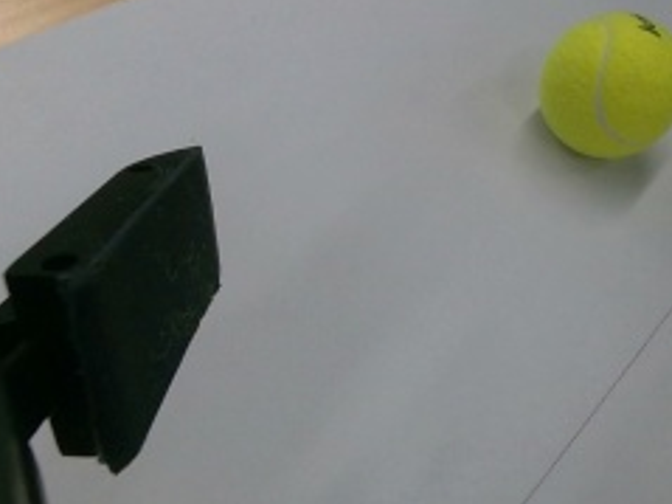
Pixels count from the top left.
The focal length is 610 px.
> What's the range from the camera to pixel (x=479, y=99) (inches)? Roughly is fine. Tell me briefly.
It's roughly 12 in from the lens.
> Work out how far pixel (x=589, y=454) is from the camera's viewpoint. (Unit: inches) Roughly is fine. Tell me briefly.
About 8 in from the camera.
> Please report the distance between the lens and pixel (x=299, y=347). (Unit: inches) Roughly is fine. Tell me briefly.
Pixel (x=299, y=347) sits about 9 in away.
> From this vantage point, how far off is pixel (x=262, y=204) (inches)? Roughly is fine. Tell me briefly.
Close to 10 in.
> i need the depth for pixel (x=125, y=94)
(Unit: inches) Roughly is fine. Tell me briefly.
It's about 12 in away.
